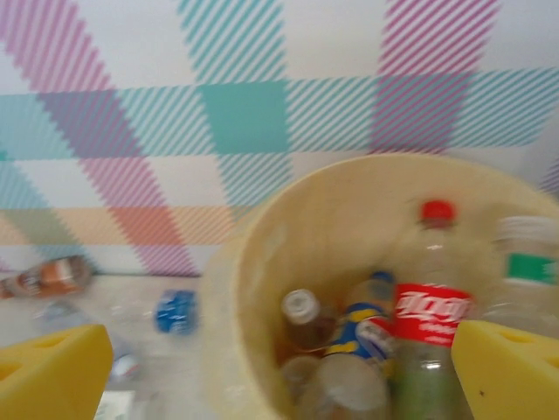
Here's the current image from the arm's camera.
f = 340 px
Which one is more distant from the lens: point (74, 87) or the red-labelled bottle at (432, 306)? Point (74, 87)
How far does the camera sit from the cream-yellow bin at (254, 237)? Roughly 0.263 meters
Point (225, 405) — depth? Roughly 0.198 meters
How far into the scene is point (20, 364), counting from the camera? Roughly 0.069 meters
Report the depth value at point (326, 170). Roughly 0.302 meters
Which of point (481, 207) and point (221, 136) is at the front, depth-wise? Point (481, 207)
